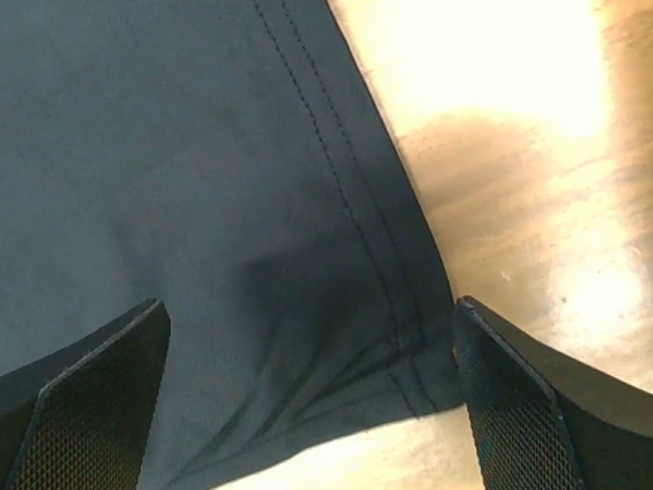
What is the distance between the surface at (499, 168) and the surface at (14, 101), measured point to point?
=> ~0.154 m
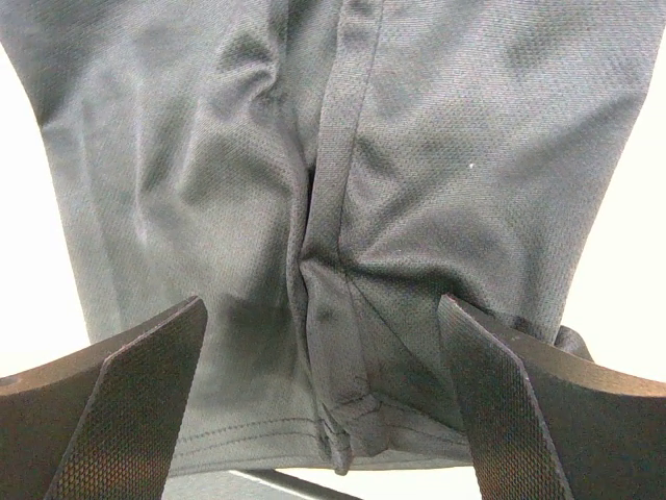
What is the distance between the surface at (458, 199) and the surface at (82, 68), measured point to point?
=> ~0.156 m
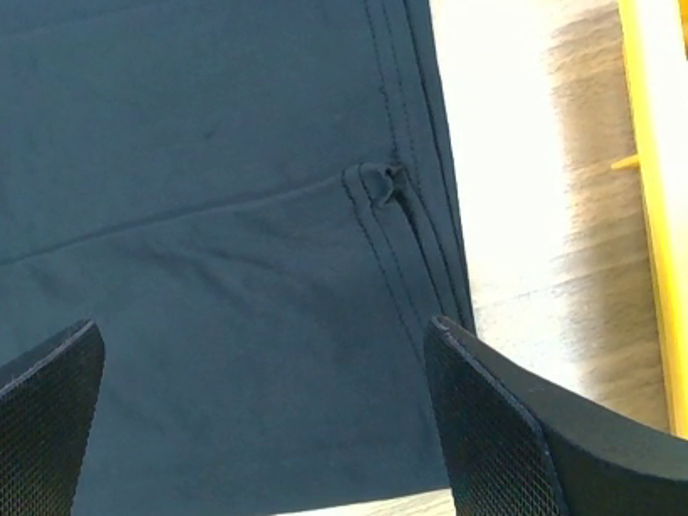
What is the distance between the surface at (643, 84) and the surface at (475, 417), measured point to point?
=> ~0.121 m
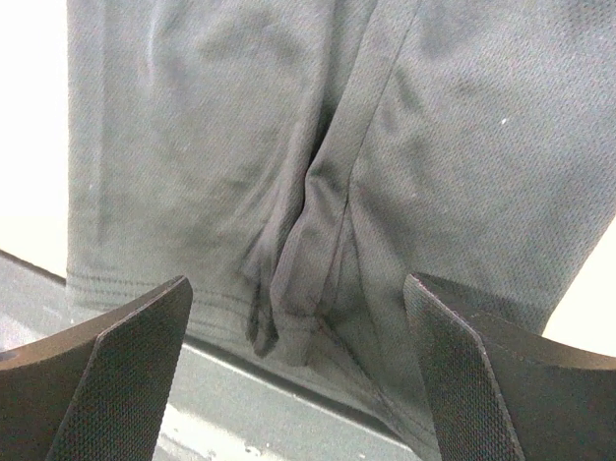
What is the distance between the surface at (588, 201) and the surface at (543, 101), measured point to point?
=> ~0.037 m
